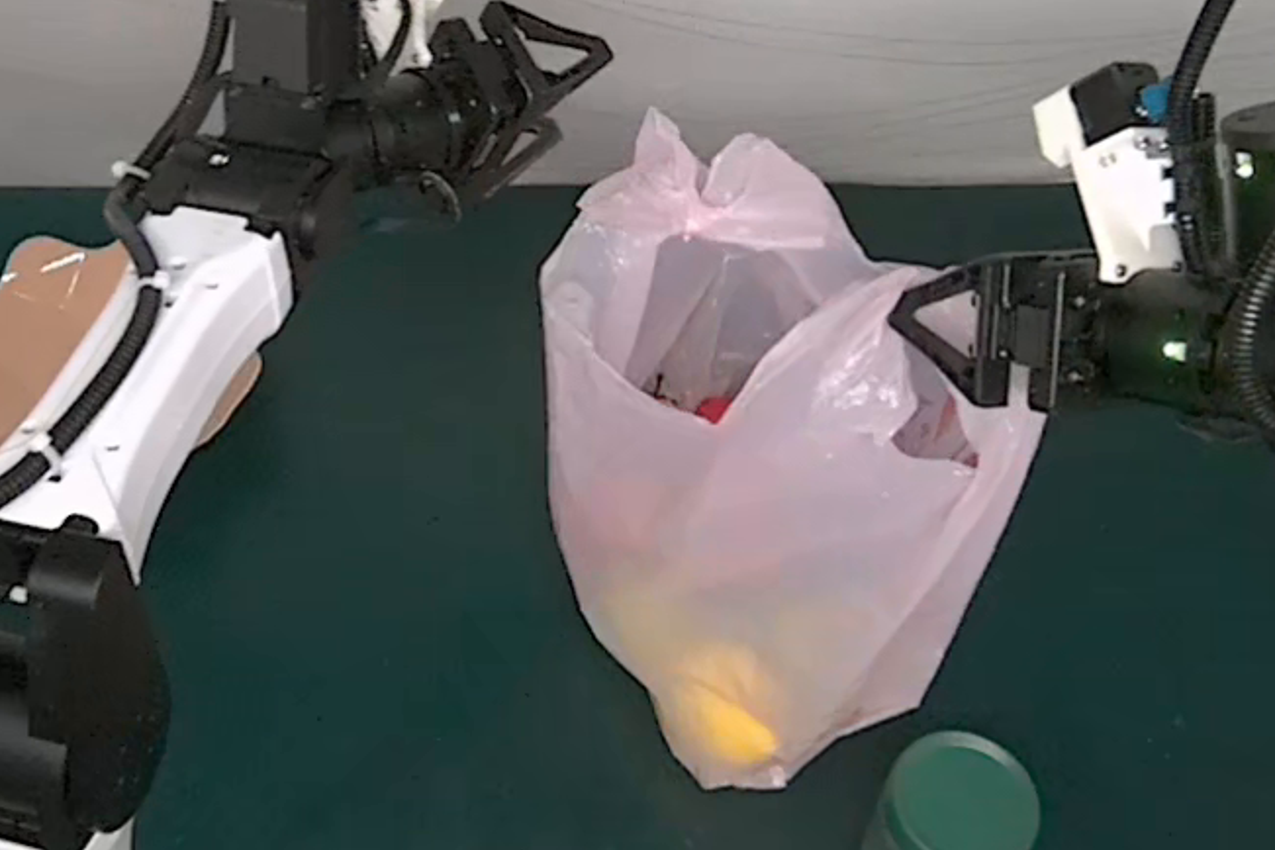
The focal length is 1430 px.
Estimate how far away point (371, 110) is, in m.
0.742
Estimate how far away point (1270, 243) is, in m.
0.522
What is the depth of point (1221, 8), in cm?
55.6
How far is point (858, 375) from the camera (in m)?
0.693
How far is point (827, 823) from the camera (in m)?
0.886
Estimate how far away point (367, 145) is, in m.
0.738
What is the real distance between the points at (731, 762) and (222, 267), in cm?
47.1
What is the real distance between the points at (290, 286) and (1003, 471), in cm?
35.7
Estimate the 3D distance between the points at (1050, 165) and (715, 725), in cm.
41.6
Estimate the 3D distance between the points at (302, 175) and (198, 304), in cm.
9.0
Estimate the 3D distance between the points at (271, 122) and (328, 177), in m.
0.049
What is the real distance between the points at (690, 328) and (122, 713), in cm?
57.5
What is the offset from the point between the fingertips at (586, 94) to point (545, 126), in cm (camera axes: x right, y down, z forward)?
-2.5, 1.5, 2.5
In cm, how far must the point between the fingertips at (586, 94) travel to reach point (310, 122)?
20.5
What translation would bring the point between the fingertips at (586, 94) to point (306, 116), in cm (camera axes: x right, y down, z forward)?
-13.7, 3.4, -15.0
